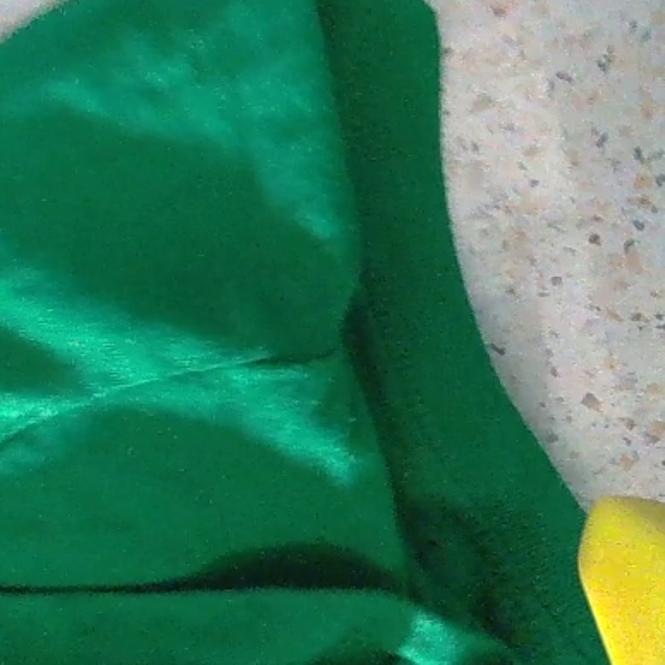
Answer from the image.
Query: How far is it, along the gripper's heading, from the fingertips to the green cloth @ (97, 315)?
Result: 4.3 cm
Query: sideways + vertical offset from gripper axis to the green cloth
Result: left 3.3 cm; up 1.0 cm
